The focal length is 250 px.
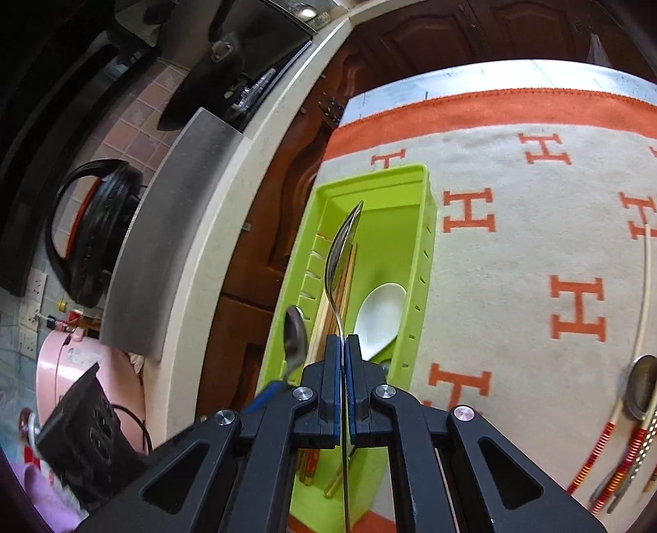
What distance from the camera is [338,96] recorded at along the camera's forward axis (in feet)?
1.44

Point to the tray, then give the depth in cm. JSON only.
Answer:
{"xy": [415, 176], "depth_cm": 18.7}

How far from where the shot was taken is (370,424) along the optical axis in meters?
0.07

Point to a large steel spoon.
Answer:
(341, 249)

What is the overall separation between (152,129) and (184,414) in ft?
2.80

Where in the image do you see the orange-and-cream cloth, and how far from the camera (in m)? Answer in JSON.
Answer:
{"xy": [534, 246], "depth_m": 0.145}

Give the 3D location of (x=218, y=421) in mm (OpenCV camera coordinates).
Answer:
(-36, 42, 61)

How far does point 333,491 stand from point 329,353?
0.17m

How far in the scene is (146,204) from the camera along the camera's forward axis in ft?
0.75

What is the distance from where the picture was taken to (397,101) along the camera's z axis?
11.65 inches

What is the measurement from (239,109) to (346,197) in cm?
33.6

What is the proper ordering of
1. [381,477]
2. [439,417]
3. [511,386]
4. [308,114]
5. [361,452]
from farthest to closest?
[308,114], [361,452], [381,477], [511,386], [439,417]

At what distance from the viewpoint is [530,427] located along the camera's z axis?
0.11m

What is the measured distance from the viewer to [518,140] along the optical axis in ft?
0.55

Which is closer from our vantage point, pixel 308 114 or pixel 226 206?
pixel 226 206

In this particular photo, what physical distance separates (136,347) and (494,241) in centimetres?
38.4

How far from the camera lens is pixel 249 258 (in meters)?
0.32

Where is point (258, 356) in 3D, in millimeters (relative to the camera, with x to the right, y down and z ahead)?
(-115, 107, 335)

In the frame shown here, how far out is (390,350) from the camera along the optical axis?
0.19 m

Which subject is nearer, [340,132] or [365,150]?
[365,150]
